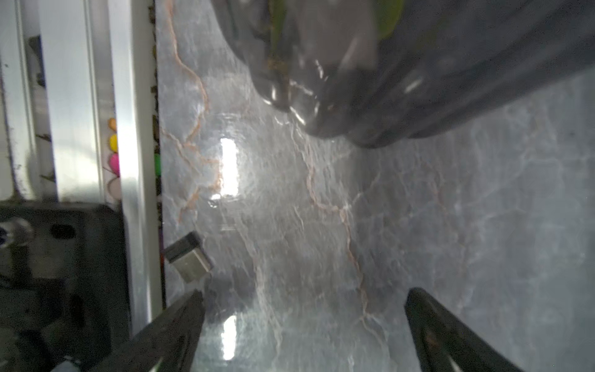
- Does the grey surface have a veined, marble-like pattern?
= Yes, it does.
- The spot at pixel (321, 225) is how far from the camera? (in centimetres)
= 10.0
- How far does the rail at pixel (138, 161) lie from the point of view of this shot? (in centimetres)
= 9.7
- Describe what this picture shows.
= A grey marble-patterned surface holds a small dark block beside a white slatted frame and a black object on the left, with a shiny dark plastic item at the top and dark gripper tips along the bottom edge.
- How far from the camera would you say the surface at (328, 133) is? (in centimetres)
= 9.5
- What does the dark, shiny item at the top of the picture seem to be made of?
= It seems to be made of thin, glossy plastic.
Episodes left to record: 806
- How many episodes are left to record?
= 806 episodes
